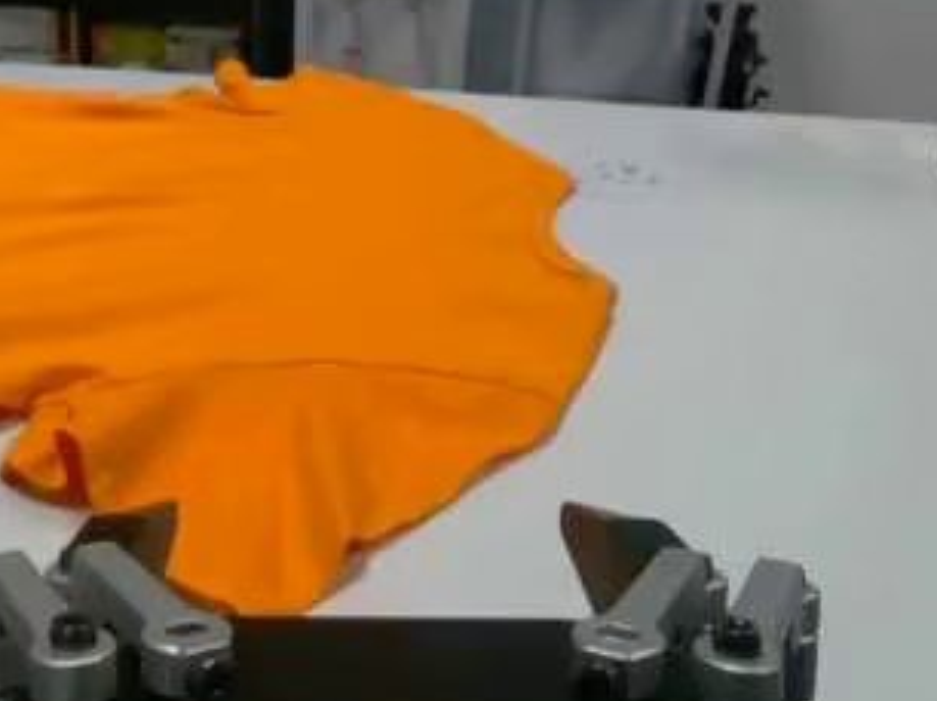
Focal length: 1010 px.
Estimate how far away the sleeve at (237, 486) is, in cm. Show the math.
True size ≈ 14.8 cm
Opposite edges: (16, 486), (466, 486)
Apparent size = 466 − 16 = 450 px
Distance from the camera = focal length × true size / apparent size = 1010 × 14.8 / 450 = 33.2 cm
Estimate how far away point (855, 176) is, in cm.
63.2
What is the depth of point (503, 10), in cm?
197.8
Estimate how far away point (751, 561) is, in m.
0.310
